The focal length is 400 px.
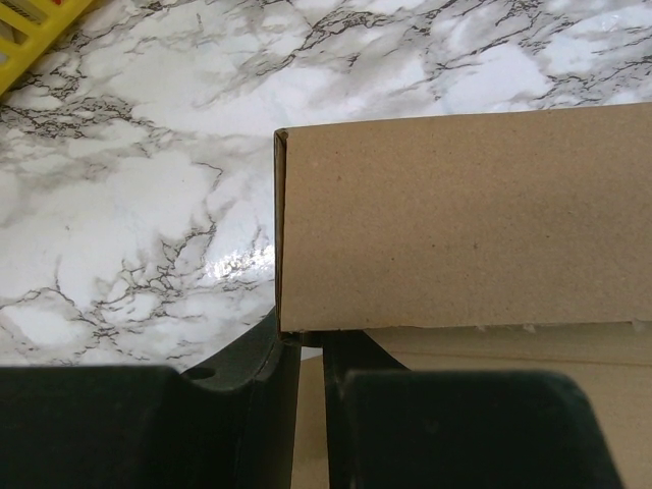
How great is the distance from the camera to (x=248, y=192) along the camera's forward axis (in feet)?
0.64

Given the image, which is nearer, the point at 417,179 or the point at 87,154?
the point at 417,179

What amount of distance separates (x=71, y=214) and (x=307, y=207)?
0.594ft

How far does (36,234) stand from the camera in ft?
0.71

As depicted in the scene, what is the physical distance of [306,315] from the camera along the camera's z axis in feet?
0.28

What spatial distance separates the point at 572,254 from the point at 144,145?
201 mm

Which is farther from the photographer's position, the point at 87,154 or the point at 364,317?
the point at 87,154

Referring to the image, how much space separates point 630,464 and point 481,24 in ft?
0.65

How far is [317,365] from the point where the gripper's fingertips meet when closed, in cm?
5.2

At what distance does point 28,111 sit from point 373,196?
231mm

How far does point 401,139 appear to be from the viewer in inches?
3.50

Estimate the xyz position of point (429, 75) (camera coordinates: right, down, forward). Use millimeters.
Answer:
(46, -80, 183)

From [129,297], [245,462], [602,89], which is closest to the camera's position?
[245,462]

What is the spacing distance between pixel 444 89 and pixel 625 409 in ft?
0.51

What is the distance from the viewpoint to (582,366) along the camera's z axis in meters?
0.17

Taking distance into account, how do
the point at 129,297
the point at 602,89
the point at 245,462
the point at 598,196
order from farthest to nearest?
1. the point at 129,297
2. the point at 602,89
3. the point at 598,196
4. the point at 245,462

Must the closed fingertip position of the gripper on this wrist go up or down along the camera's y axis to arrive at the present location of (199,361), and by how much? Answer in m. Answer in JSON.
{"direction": "down", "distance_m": 0.036}

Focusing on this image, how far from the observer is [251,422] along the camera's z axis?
2.24 inches

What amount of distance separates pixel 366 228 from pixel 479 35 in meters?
0.14

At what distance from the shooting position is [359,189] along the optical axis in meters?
0.09

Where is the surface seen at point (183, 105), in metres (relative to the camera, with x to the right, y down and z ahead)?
(-0.074, -0.074, 0.204)

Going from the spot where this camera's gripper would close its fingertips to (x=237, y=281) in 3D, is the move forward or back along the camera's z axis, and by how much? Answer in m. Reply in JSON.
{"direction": "forward", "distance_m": 0.045}

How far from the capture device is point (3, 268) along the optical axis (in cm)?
21.9

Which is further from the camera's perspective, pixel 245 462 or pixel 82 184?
pixel 82 184

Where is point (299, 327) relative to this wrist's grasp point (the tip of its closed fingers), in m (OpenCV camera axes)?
(0.000, -0.002, -0.064)

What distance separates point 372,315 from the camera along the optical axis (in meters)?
0.08

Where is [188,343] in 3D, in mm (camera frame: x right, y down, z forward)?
(-69, 47, 198)
